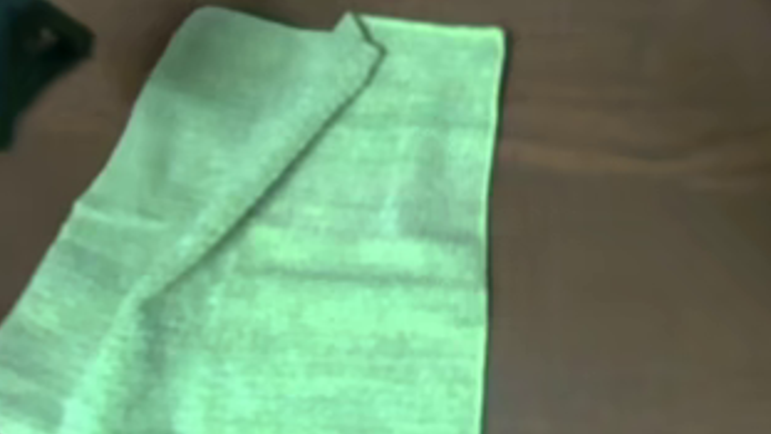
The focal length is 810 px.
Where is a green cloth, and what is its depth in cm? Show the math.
Position in the image: (231, 358)
Edge pixels: (56, 244), (484, 271)
Size in pixels = sqrt((484 - 56)**2 + (271 - 244)**2) = 429 px
Physical size ~ 25.6 cm
Depth = focal length * physical size / size in pixels = 810 * 25.6 / 429 = 48.3 cm
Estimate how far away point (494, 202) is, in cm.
47.9
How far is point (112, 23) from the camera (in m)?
0.52
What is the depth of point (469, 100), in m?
0.49
